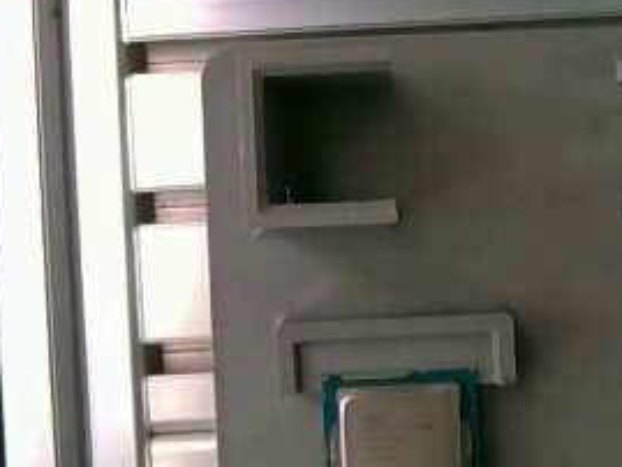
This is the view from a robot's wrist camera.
Estimate the distance from the camera to the cpu at <398, 449>.
223 mm.

How far does the camera sit from pixel <255, 419>?
239 mm.

How far is pixel <301, 465> from me, looking through this camera?
238 mm.

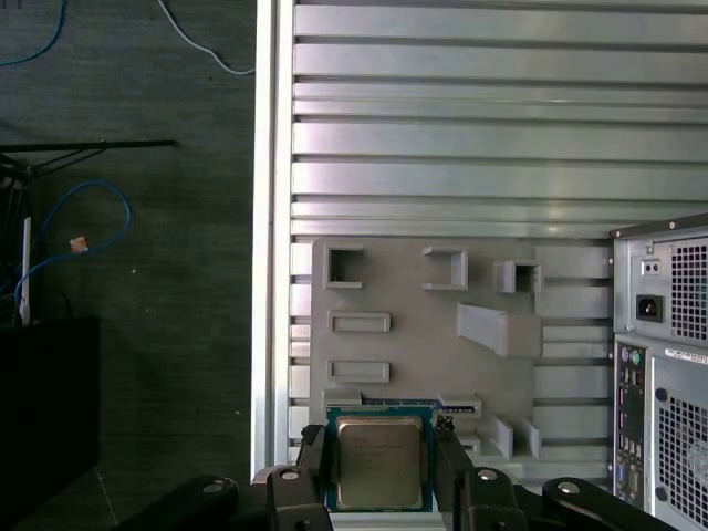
Estimate the distance from the camera to pixel <147, 486>.
1263 mm.

How far does the camera sit from the tray at <408, 332>?
425 mm.

How far is pixel <649, 302> from me, looking through this camera?
395 mm.

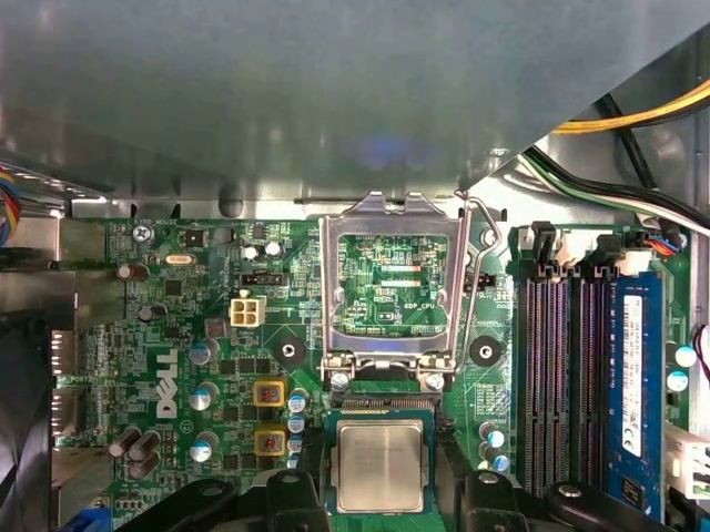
Estimate the distance from the camera to the cpu at <381, 461>.
149 mm.

How far does the camera sit from pixel <551, 514>?
106 mm.

How far is pixel <68, 167> from me, looking through this camera?
121 mm.

